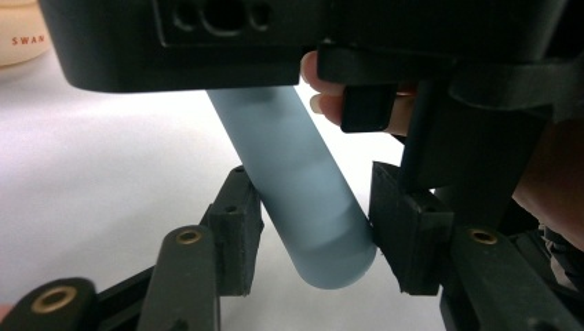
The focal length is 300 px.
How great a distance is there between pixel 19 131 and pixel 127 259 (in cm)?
8.1

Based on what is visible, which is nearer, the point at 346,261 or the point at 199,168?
the point at 346,261

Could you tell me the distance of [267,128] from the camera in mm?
87

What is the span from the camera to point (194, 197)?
0.544 ft

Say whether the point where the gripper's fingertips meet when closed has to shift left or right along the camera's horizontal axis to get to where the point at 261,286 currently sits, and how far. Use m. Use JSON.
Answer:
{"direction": "left", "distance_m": 0.025}

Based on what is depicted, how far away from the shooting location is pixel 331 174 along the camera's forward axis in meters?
0.10

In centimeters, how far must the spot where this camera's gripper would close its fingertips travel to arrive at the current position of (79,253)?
9.6

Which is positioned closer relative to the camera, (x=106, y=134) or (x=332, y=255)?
(x=332, y=255)

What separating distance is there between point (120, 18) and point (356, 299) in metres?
0.18

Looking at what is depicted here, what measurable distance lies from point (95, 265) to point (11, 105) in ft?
0.31

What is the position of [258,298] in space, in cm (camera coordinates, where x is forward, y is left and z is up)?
(14.2, 1.6, -6.3)

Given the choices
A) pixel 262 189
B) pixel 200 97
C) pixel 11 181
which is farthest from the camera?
pixel 200 97

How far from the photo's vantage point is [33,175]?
0.13 meters

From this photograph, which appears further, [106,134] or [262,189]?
[106,134]

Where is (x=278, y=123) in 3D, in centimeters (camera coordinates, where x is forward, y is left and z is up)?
(8.8, 0.4, 1.2)

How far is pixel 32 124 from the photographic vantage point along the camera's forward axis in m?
0.14

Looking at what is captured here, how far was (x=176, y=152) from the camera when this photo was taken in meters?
0.18

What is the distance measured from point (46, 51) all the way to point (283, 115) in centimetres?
18.4

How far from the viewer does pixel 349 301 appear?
0.17m

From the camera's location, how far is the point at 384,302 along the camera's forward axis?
18.5cm

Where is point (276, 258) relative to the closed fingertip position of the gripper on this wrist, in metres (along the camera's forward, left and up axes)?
(0.052, 0.018, -0.044)

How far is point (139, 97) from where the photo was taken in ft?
0.65

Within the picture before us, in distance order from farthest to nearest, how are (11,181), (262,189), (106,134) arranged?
1. (106,134)
2. (11,181)
3. (262,189)

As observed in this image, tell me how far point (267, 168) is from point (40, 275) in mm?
90

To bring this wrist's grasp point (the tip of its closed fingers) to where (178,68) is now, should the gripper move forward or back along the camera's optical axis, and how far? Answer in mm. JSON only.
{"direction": "back", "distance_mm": 72}

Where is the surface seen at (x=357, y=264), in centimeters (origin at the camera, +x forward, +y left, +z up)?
(9.9, -2.2, -3.3)

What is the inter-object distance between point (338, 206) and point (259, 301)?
0.248ft
